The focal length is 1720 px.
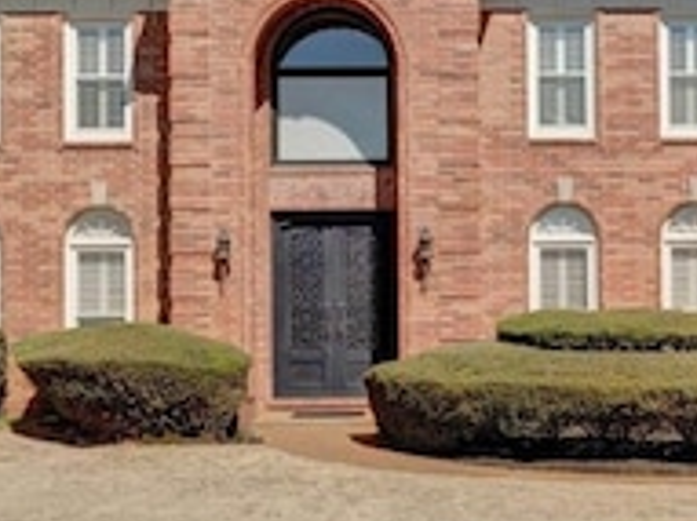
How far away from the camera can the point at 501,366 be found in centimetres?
1748

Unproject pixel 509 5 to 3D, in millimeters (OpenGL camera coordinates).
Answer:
(2169, 3497, -23454)

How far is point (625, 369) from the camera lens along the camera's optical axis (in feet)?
55.8

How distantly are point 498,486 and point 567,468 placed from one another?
1527 mm

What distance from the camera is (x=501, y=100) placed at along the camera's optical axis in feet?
77.1

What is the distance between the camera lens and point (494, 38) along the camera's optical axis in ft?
77.1

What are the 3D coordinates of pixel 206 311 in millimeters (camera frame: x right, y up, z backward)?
(-1772, -638, -22843)

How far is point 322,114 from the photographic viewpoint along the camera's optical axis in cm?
2427

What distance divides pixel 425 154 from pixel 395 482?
25.0ft

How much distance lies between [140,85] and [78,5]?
4.53ft

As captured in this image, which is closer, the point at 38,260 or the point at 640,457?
the point at 640,457

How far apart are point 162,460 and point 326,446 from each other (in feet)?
5.91

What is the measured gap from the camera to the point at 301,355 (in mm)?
23978

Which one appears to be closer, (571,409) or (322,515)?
(322,515)

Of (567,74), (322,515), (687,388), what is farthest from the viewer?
(567,74)

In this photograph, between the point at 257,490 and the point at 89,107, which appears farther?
the point at 89,107

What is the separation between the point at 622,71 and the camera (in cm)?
2320

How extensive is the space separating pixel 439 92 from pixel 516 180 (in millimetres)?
1829

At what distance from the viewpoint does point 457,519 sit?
13.4m

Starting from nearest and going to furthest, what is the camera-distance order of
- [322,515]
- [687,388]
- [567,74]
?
[322,515], [687,388], [567,74]

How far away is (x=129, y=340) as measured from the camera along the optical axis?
20.0 metres

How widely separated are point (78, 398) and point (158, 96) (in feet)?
19.4

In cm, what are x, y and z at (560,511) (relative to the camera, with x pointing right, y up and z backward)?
(166, -198, -1359)
